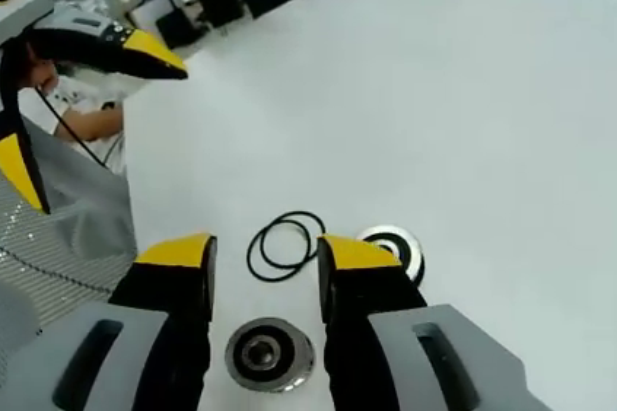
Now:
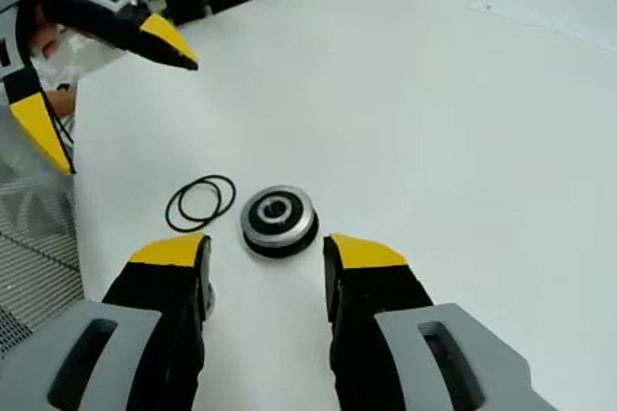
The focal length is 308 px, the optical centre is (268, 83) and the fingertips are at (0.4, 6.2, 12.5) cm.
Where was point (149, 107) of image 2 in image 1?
[195, 123]
